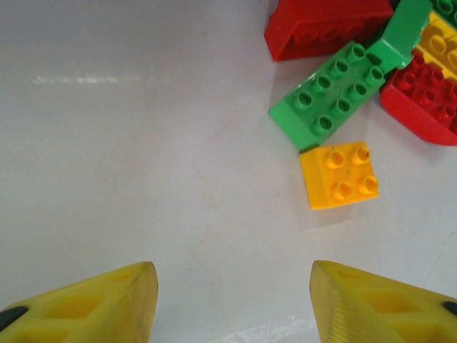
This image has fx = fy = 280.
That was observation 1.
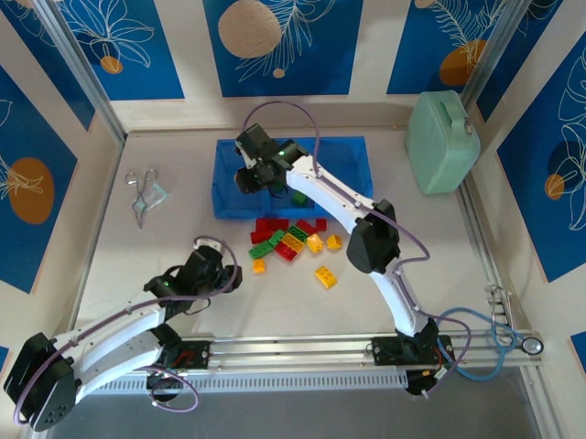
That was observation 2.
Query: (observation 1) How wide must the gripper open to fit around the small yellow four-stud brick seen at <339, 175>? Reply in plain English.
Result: The small yellow four-stud brick seen at <339, 175> is roughly 1.4 in across.
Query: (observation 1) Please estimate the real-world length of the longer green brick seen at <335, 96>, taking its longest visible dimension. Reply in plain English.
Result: In real life, the longer green brick seen at <335, 96> is about 2.6 in long.
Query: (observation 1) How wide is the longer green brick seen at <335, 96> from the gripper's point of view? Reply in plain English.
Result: The true width of the longer green brick seen at <335, 96> is 1.2 in.
